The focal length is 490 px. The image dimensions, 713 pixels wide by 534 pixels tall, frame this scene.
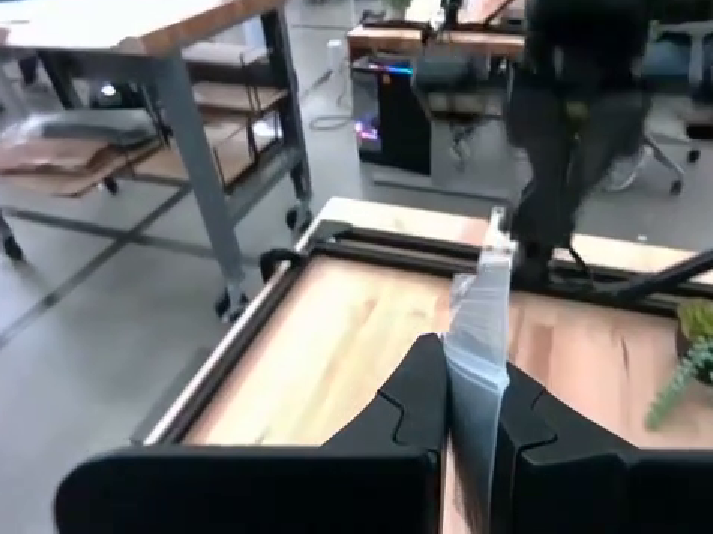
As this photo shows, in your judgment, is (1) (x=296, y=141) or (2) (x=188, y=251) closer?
(1) (x=296, y=141)

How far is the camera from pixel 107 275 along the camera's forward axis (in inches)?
88.69

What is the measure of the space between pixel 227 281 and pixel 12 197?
1.844 meters

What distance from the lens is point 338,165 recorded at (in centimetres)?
284.2

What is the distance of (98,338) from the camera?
1.947 metres

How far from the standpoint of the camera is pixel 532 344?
660mm

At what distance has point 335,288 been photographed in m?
0.791

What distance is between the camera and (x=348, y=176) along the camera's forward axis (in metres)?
2.737

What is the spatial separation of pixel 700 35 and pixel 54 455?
185.5 centimetres

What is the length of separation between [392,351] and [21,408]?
160.1 centimetres

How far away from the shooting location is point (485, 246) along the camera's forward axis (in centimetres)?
81.5

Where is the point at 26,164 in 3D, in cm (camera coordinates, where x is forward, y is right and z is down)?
(205.5, -130.6, -40.9)

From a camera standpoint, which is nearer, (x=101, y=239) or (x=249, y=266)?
(x=249, y=266)

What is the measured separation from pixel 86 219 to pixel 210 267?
0.887m

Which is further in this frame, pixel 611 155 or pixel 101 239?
pixel 101 239

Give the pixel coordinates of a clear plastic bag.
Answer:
(479, 320)

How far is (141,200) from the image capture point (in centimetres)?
275.8

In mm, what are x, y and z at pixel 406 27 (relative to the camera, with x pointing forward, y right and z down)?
(2135, 222, -1059)
